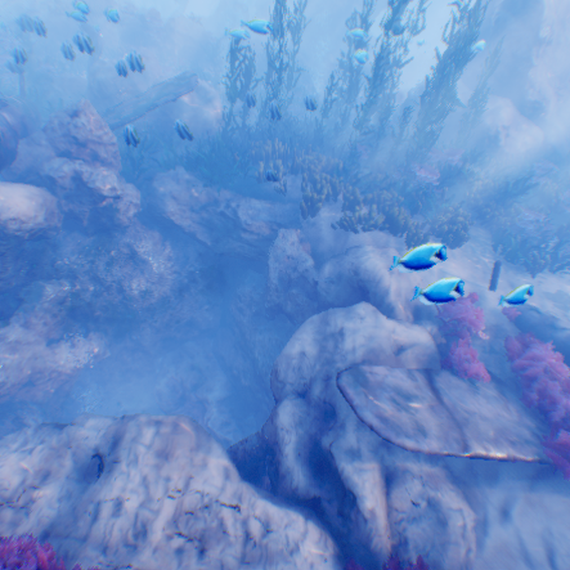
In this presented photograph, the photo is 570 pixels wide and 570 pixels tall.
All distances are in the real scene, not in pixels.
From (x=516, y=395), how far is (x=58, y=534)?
8.41 metres

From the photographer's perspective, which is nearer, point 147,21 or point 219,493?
point 219,493

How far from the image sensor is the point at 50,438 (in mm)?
7268

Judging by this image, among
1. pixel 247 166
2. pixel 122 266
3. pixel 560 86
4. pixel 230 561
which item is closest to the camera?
pixel 230 561

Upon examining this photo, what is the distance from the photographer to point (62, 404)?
39.8 ft

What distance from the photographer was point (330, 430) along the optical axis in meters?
7.73

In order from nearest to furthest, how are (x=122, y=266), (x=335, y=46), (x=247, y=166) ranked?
(x=122, y=266)
(x=247, y=166)
(x=335, y=46)

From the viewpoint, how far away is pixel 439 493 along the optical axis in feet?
22.6

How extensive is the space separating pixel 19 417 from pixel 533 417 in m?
11.7

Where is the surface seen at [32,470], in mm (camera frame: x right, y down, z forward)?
(-4078, 2969, 6786)

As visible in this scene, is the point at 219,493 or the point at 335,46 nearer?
the point at 219,493

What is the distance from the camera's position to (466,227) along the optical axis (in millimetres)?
13123

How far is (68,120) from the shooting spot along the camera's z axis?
1124 centimetres

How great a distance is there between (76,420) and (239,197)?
8261mm

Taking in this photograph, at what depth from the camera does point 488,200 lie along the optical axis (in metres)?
15.5

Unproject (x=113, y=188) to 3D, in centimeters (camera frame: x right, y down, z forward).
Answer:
(-453, -258, 1071)

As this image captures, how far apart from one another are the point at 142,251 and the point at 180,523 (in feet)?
27.6

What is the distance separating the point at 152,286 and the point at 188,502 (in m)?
7.84

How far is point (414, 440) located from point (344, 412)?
1831mm

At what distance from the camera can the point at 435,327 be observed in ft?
32.2

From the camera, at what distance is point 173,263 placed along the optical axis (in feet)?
43.9

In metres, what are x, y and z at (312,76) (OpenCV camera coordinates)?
(1.96, -15.32, 29.35)

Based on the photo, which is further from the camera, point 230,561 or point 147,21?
point 147,21
